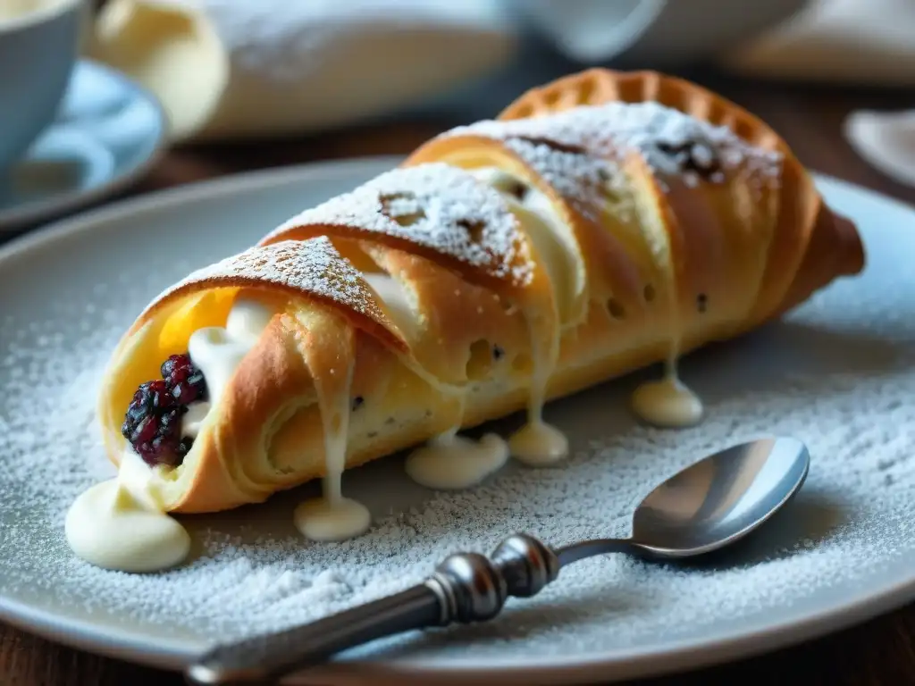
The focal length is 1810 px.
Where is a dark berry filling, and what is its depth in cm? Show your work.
Position in the image: (163, 413)
Endpoints: (146, 462), (186, 355)
Size in pixels = sqrt((186 - 146)^2 + (462 - 355)^2) = 114 px
Physical size ≈ 2.1 cm
Distance from the camera = focal length * physical size / size in pixels = 1810 * 2.1 / 114 = 33.3 cm
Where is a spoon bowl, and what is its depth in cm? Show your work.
Position in the image: (721, 497)
Endpoints: (633, 543), (809, 454)
Size in pixels = sqrt((809 - 633)^2 + (543 - 454)^2) = 197 px
Physical size ≈ 3.6 cm
Distance from the camera = focal length * physical size / size in pixels = 1810 * 3.6 / 197 = 33.1 cm
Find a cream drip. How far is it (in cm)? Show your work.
Position in the image: (331, 498)
Endpoints: (330, 539), (348, 361)
Size in pixels = sqrt((348 - 330)^2 + (539 - 361)^2) = 179 px
Physical size ≈ 3.2 cm
Distance from the camera = focal length * physical size / size in pixels = 1810 * 3.2 / 179 = 32.4 cm
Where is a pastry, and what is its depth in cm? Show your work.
Position in the image: (472, 300)
Endpoints: (110, 443), (801, 168)
Size in pixels = sqrt((801 - 110)^2 + (443 - 168)^2) = 744 px
Physical size ≈ 14.4 cm
Distance from the camera = focal length * physical size / size in pixels = 1810 * 14.4 / 744 = 35.0 cm
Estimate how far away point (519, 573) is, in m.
0.290
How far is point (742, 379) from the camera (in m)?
0.380
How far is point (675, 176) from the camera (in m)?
0.379
